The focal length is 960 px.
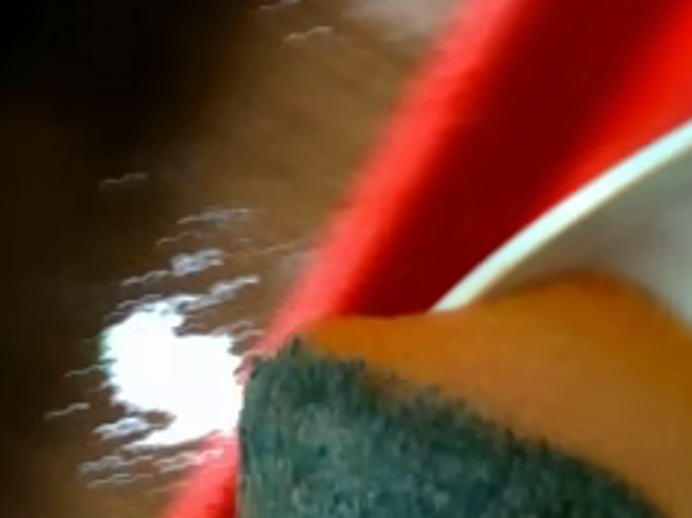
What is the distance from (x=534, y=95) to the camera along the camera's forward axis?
0.263ft

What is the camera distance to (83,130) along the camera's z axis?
0.105m

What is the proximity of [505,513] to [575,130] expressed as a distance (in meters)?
0.035

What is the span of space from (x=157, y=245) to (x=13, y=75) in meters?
0.024

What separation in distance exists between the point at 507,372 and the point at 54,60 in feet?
0.195

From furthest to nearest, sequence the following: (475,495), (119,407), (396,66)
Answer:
(119,407) > (396,66) > (475,495)

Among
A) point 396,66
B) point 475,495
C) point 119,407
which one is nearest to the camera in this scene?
point 475,495

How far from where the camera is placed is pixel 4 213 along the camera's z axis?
0.363 ft

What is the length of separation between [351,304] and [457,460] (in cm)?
2.0

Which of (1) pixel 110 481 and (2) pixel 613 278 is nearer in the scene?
(2) pixel 613 278

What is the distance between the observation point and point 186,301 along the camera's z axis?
10.6 centimetres

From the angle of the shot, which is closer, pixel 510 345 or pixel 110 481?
pixel 510 345

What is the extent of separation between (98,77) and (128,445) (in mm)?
43

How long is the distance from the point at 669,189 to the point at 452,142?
0.067 ft

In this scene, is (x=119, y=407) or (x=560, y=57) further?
(x=119, y=407)

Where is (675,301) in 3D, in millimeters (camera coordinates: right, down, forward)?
(30, 4, 86)

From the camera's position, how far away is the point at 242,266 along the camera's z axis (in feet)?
0.337

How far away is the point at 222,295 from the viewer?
0.105 m

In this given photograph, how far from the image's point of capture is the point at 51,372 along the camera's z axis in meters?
0.115

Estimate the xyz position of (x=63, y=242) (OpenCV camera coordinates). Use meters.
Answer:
(-0.032, -0.002, 0.109)

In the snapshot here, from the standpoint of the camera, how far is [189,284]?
106 mm

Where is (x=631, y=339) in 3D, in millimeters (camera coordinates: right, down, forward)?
(25, 7, 83)

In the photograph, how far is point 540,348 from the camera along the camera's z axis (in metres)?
0.079
